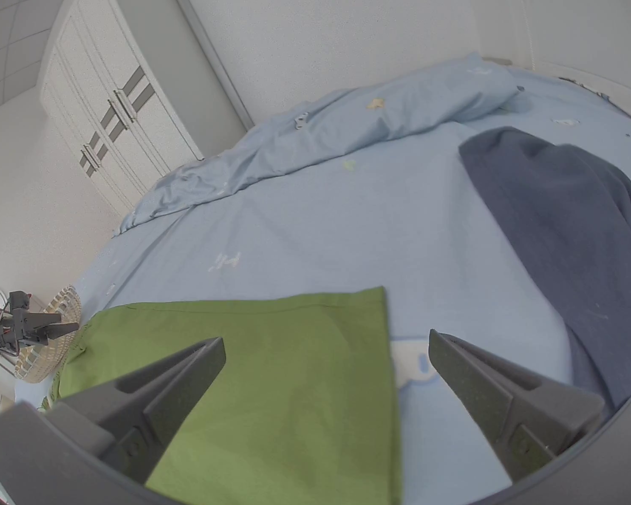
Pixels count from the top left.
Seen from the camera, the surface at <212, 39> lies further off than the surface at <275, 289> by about 75.0 centimeters.
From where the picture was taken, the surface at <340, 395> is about 11.8 centimeters away.
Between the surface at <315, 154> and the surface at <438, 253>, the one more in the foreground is the surface at <438, 253>.
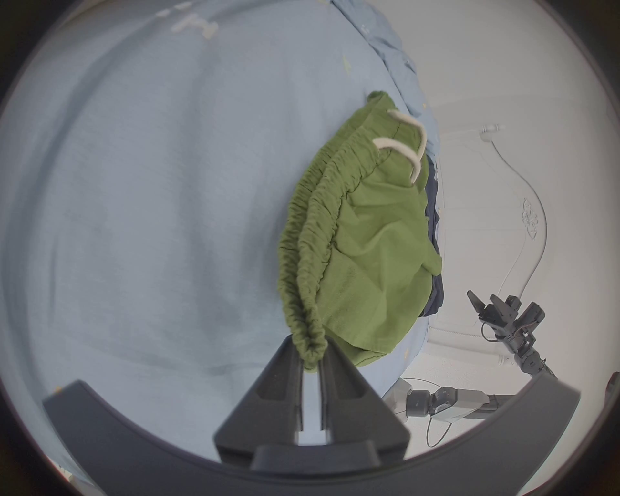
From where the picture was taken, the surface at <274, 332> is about 10.1 centimeters away.
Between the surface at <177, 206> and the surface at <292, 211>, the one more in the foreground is the surface at <177, 206>.
